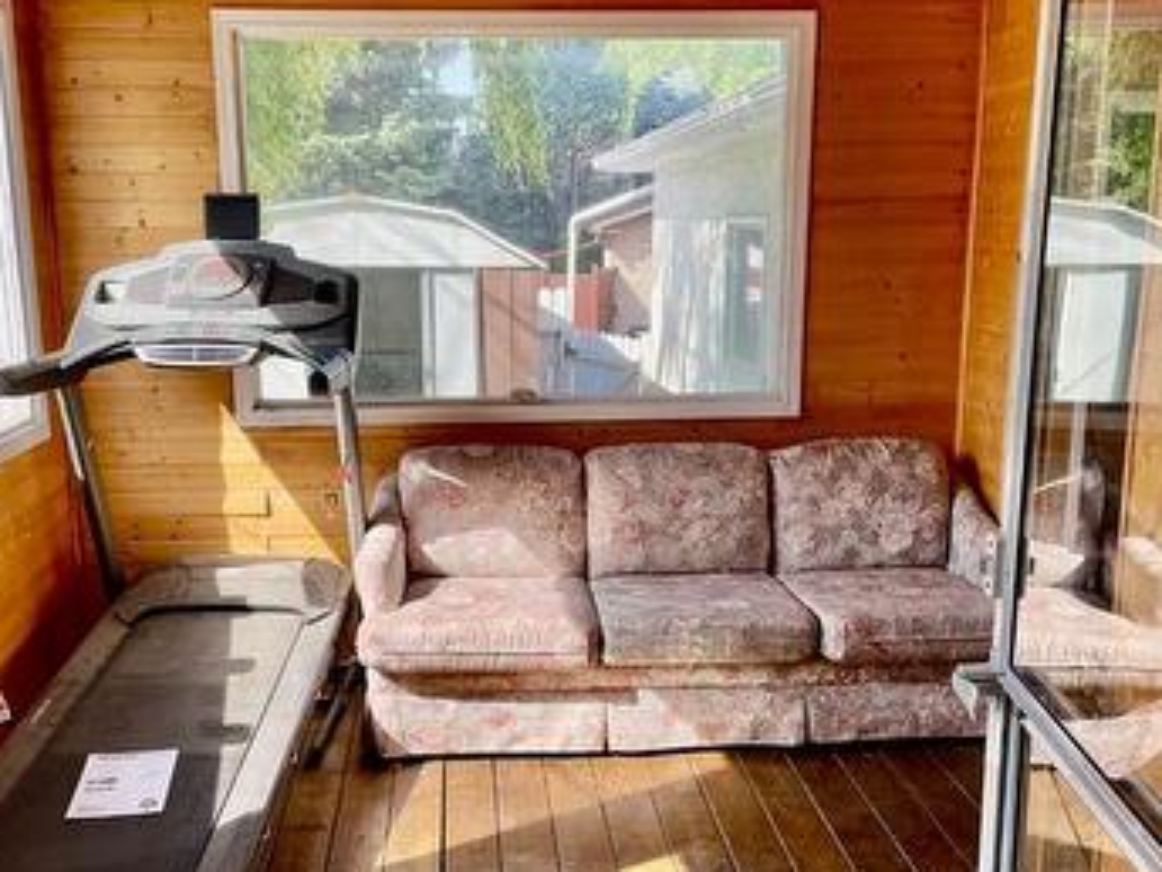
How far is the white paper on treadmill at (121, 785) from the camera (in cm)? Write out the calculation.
Opposite edges: (65, 819), (178, 750)
True size ~ 32.6 cm
Size in the image = sqrt((178 - 65)**2 + (819 - 750)**2) = 132 px
Focal length ~ 1260 px
Distance from the camera = focal length * true size / size in the image = 1260 * 32.6 / 132 = 311.2 cm
